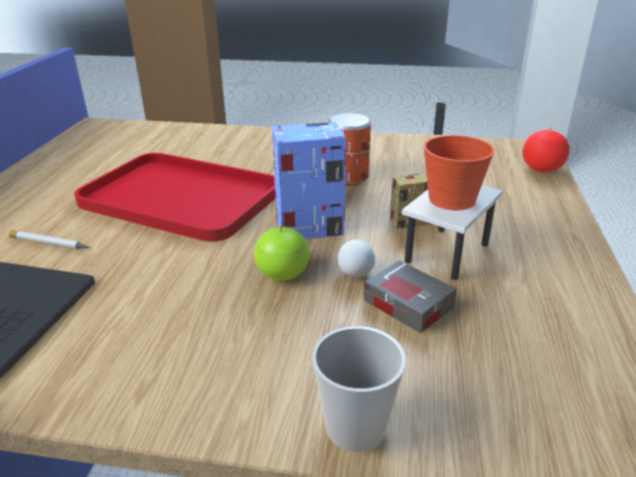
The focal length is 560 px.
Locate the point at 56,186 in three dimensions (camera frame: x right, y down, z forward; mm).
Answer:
(-470, -94, 1008)

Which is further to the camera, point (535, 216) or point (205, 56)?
point (205, 56)

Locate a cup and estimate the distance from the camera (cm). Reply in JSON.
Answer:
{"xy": [456, 176], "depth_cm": 70.1}

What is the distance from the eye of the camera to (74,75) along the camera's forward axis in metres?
1.27

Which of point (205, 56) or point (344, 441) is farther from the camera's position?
point (205, 56)

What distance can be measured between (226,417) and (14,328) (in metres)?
0.29

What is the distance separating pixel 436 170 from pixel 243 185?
0.40 meters

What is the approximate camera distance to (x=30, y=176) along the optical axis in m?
1.04

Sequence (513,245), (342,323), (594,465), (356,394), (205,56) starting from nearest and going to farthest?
(356,394)
(594,465)
(342,323)
(513,245)
(205,56)

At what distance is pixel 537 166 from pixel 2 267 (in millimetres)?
879

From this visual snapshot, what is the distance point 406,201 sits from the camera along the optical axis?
84.4cm

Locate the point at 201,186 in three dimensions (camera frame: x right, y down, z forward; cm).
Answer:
(-20.7, -9.2, 99.5)

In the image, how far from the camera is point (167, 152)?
1137 millimetres

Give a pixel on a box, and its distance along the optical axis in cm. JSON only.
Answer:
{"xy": [310, 178], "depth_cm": 79.2}

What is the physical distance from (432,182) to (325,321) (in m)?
0.23

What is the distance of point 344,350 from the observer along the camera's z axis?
53.6cm

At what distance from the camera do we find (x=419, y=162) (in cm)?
108.3

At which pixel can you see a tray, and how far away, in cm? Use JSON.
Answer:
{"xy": [180, 195], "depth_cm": 96.6}

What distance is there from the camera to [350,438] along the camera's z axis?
0.51 metres

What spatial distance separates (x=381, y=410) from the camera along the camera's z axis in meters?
0.49
